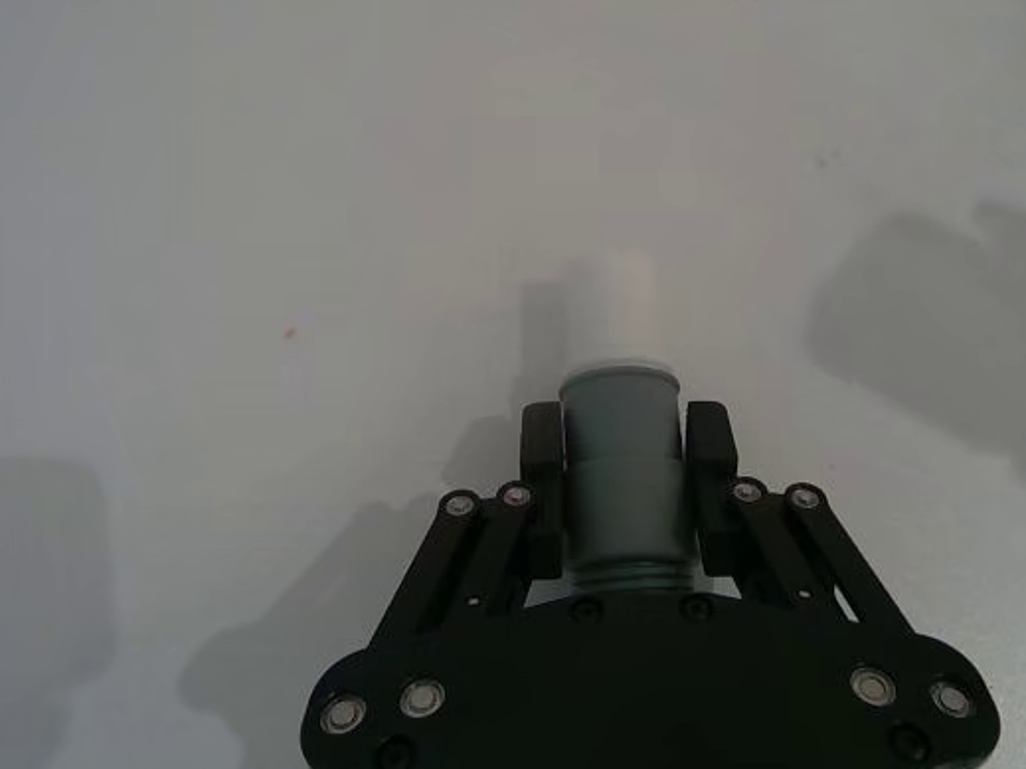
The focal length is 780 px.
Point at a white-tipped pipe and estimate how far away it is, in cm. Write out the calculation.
Position in the image: (613, 317)
Opposite edges: (568, 315), (656, 311)
Size in pixels = sqrt((656 - 568)^2 + (315 - 311)^2) = 88 px
Physical size ≈ 2.2 cm
Depth = focal length * physical size / size in pixels = 780 * 2.2 / 88 = 19.5 cm
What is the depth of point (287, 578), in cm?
16.9
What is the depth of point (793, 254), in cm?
21.0
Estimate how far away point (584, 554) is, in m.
0.149
